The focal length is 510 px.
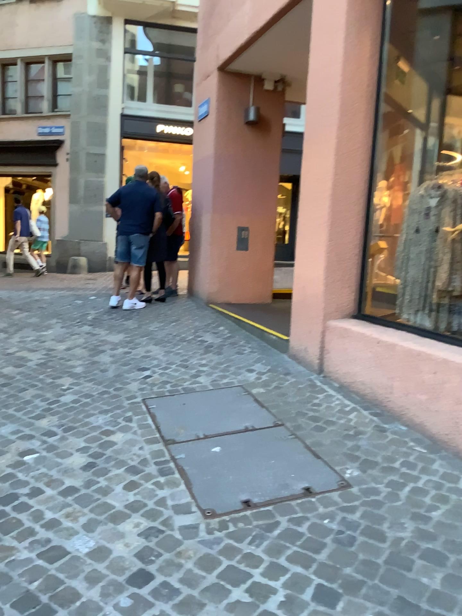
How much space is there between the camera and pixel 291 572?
1.76 metres

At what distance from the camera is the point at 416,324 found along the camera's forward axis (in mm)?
3650

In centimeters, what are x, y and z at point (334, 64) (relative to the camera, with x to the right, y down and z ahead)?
(77, -175, 378)

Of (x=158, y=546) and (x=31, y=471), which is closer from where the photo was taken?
(x=158, y=546)

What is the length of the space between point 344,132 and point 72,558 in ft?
10.5

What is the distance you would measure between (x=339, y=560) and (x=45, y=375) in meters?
2.68

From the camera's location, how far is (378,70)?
3.60 m

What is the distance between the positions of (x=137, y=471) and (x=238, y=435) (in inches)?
24.9

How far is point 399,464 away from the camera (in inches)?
98.3

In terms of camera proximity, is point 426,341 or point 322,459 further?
point 426,341

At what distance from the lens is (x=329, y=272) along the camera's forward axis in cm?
387

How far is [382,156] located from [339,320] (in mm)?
1241

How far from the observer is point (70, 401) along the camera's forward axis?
10.9 feet

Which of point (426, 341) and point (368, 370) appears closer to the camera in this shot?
point (426, 341)

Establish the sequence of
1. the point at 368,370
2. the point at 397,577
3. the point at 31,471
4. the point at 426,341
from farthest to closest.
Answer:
1. the point at 368,370
2. the point at 426,341
3. the point at 31,471
4. the point at 397,577

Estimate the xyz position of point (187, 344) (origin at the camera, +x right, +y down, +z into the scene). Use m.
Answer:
(-0.38, 0.38, 4.54)

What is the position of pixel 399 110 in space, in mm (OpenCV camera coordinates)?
(1239, -1394, 3732)

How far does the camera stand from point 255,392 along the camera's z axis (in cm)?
346

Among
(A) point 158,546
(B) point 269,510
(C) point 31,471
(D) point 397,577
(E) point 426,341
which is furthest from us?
(E) point 426,341

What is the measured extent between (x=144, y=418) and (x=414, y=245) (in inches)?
88.8

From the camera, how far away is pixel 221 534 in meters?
1.97

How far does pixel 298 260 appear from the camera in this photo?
4086 mm

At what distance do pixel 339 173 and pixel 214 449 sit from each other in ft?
7.30
